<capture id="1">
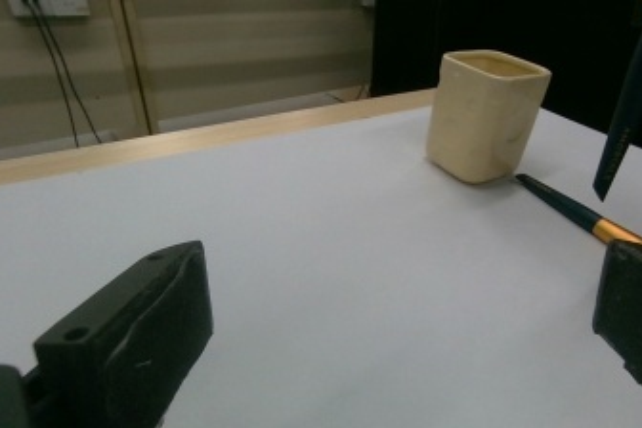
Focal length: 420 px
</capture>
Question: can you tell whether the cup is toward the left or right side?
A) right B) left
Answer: A

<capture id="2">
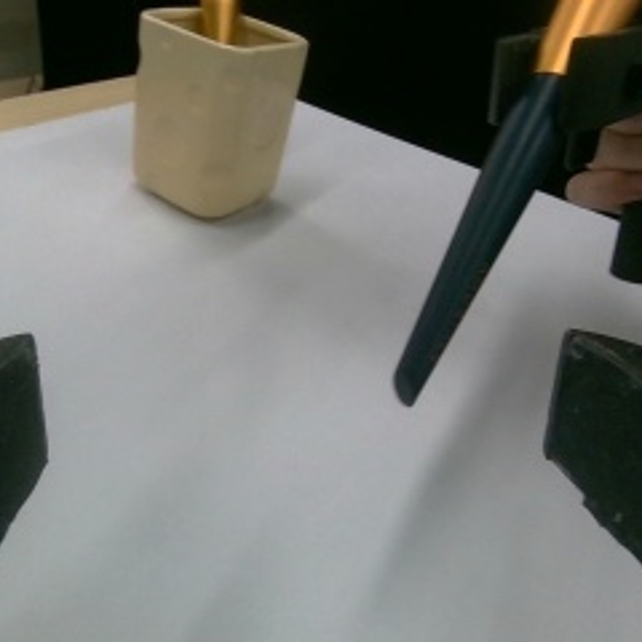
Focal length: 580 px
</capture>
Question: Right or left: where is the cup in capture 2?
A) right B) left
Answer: B

